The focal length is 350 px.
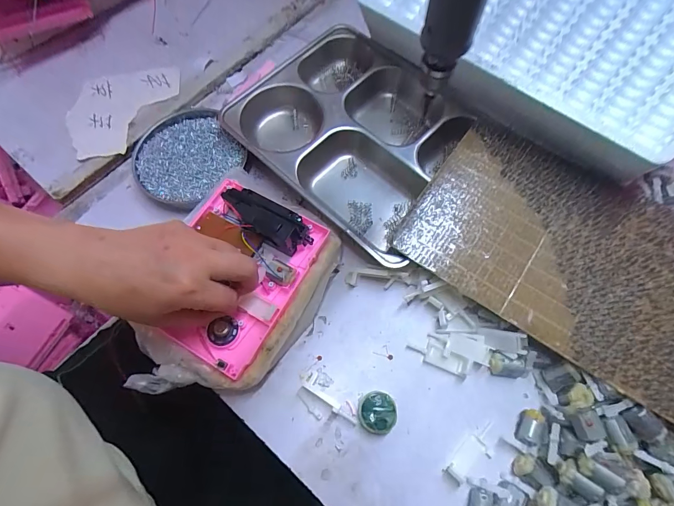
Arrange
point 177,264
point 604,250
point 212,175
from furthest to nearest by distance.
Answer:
point 212,175 → point 604,250 → point 177,264

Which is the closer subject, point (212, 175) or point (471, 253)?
point (471, 253)

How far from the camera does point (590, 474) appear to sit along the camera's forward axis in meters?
0.26

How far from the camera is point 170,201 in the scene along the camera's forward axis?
15.78 inches

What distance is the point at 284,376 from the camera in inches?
13.34

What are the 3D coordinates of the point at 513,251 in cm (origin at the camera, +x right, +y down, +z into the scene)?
(16.9, -0.2, 33.6)

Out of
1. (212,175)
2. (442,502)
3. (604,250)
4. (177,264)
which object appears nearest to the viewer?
(177,264)

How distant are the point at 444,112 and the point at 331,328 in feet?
0.91

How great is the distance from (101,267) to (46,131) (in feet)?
1.15

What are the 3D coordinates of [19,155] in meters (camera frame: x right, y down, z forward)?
(-0.402, -0.124, 0.443)

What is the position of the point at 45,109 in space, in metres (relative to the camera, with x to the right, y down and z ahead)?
(-0.404, -0.198, 0.484)

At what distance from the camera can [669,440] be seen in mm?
277

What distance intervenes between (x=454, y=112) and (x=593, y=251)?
0.20m

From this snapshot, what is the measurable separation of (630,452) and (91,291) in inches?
17.00

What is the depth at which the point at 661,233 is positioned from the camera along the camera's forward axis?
334 mm

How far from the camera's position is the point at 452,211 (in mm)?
351

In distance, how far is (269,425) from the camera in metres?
0.32

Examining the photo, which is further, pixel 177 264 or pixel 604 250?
pixel 604 250

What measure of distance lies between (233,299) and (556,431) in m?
0.29

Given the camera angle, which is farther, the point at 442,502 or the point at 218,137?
the point at 218,137

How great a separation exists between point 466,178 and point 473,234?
63mm

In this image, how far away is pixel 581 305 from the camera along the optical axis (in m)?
0.31

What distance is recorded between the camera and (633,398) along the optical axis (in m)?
0.28
